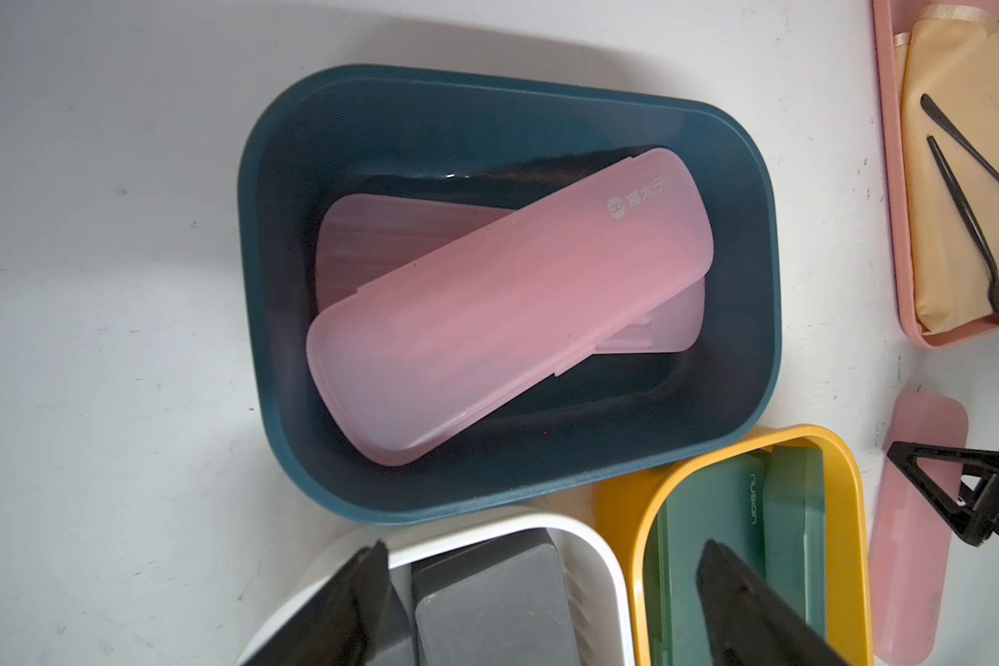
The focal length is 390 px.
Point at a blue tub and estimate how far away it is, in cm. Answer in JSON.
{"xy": [374, 129], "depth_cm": 17.2}
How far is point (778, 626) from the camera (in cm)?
6.9
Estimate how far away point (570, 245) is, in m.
0.203
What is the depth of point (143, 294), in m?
0.177
